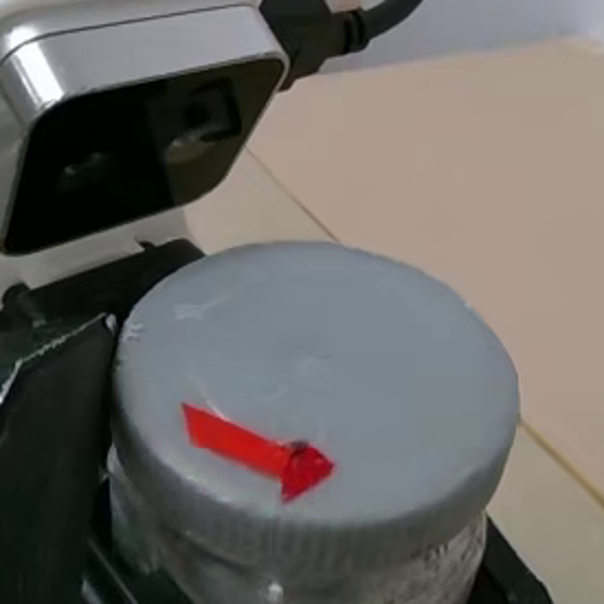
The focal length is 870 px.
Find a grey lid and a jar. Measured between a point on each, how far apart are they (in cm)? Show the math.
Grey lid: at (334, 348), depth ≈ 10.4 cm
Jar: at (315, 403), depth ≈ 9.6 cm
Gap in the image plane ≈ 0.6 cm
Depth gap = 10.4 − 9.6 = 0.8 cm
Distance = √(gap in the image plane² + depth gap²) = √(0.6² + 0.8²) = 1.0 cm
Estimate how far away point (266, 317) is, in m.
0.110
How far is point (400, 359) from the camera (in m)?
0.103
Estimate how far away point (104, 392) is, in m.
0.097
